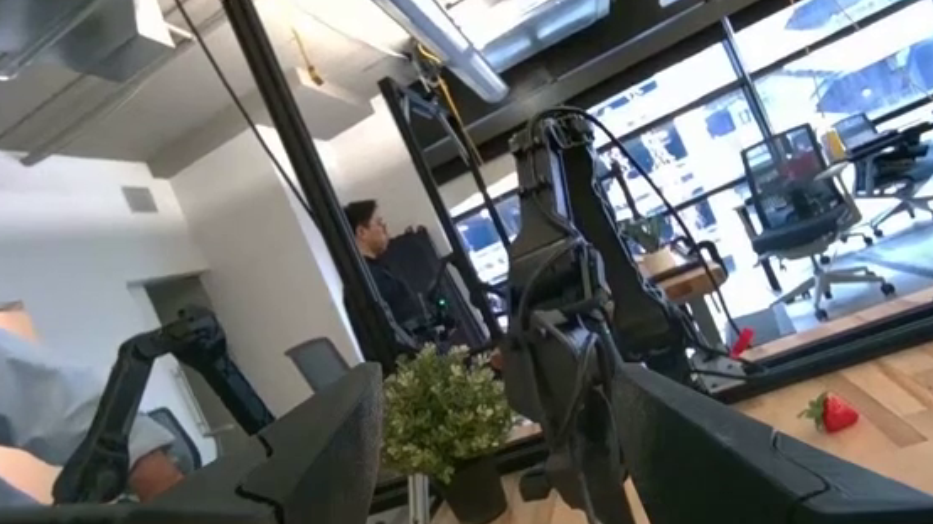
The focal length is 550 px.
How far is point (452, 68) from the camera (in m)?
3.53
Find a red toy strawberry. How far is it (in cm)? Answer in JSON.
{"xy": [827, 411], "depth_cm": 53.4}
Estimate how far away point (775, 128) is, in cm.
406.3
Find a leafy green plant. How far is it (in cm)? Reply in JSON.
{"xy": [447, 405], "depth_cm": 62.9}
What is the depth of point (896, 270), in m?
3.60
